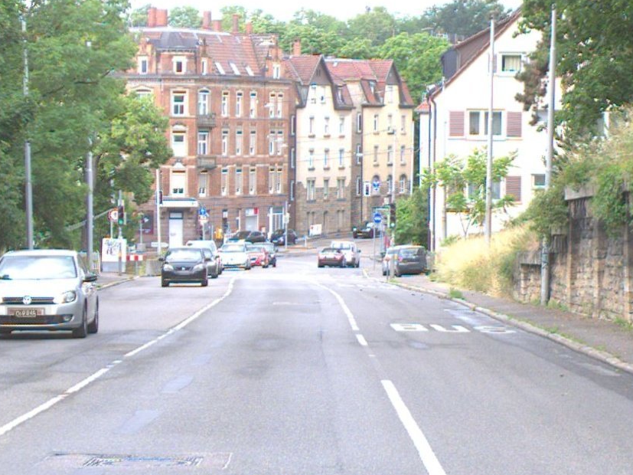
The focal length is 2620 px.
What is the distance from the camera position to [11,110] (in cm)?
6890

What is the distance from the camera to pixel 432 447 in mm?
19458

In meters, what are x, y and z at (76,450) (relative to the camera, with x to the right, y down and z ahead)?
(-1.74, 1.53, 18.91)

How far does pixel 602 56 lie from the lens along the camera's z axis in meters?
61.5

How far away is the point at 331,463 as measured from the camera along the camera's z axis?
58.5 ft

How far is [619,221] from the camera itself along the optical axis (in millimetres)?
50874

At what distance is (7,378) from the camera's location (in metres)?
29.4

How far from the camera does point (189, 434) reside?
809 inches

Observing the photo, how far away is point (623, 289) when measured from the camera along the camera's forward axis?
51.0 metres

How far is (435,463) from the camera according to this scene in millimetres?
18012
